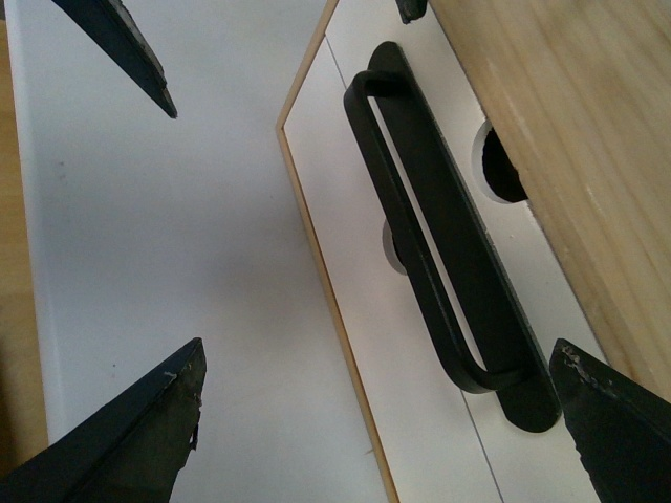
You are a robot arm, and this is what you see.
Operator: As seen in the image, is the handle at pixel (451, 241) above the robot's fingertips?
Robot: yes
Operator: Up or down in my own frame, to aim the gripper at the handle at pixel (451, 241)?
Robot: down
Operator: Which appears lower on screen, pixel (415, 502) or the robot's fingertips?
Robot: pixel (415, 502)
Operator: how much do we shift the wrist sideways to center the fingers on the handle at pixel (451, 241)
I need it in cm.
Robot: 4.8 centimeters right
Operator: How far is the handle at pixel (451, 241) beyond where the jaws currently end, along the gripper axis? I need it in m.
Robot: 0.104 meters
